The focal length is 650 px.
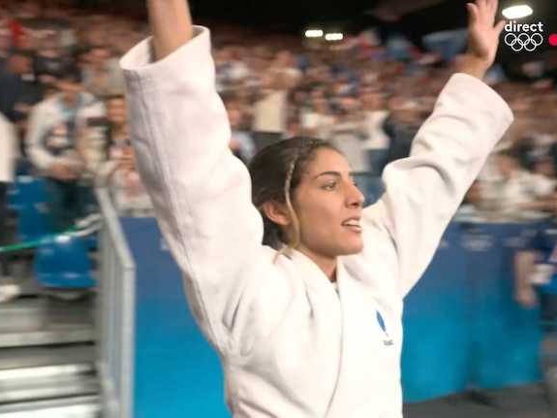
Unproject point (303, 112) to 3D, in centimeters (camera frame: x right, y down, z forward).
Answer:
(20, -78, 531)

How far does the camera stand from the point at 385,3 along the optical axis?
1158 centimetres

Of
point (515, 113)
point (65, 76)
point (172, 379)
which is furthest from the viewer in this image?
point (515, 113)

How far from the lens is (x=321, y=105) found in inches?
209

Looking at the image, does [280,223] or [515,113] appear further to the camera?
[515,113]

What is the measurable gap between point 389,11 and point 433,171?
1073 centimetres

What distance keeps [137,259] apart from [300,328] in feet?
8.80

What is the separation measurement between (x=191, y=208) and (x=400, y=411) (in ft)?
1.92

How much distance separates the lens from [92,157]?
386 cm

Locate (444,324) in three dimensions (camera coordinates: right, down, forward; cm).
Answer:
(125, 87, 503)

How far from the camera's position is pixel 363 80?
6780 millimetres

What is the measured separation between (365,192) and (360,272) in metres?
2.90

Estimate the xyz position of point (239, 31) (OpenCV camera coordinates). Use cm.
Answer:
(-61, -279, 1023)

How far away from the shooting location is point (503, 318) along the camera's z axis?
17.7 ft

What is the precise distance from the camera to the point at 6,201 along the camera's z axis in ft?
12.8

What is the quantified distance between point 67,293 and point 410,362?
2.51 meters

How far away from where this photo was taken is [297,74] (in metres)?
5.91

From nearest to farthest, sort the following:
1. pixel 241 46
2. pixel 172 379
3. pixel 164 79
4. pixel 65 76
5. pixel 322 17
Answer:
pixel 164 79, pixel 172 379, pixel 65 76, pixel 241 46, pixel 322 17

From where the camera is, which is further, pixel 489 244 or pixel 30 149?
pixel 489 244

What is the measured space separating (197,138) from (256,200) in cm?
42

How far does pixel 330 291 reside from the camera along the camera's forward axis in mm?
1168

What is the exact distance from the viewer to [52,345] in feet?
12.4

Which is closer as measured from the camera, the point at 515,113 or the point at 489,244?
the point at 489,244
